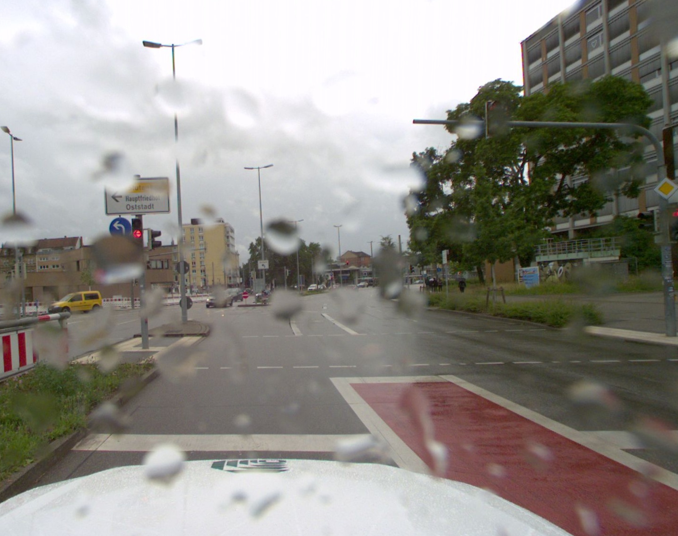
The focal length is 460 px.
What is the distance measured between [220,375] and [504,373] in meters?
4.76

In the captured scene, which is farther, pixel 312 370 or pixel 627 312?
pixel 627 312

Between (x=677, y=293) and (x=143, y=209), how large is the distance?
26994mm

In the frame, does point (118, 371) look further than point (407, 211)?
No

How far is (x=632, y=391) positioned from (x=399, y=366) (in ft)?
10.9

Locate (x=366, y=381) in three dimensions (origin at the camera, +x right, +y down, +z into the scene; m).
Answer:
(0.36, 1.80, 7.60)

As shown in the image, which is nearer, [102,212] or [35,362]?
[35,362]

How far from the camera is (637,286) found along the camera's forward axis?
1253 inches

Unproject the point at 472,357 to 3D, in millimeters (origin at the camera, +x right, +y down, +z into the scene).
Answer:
(2563, 1816, 10031)

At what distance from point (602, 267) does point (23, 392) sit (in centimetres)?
3598

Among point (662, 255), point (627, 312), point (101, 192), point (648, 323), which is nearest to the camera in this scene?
point (101, 192)

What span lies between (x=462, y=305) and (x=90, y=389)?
21.8m

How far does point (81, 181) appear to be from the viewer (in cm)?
1066

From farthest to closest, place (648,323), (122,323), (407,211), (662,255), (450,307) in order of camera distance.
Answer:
(407,211)
(662,255)
(450,307)
(122,323)
(648,323)

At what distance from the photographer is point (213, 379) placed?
7575mm

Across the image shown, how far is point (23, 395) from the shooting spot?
4863mm

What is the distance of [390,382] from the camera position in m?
7.44

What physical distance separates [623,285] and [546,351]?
24433 mm

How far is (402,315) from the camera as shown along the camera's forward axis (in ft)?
79.1

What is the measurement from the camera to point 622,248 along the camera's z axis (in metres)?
42.9

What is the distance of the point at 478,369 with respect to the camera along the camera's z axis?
8723mm

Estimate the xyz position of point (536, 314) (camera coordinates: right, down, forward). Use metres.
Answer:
(6.61, 1.65, 17.83)

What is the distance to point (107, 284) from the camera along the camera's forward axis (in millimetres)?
54169
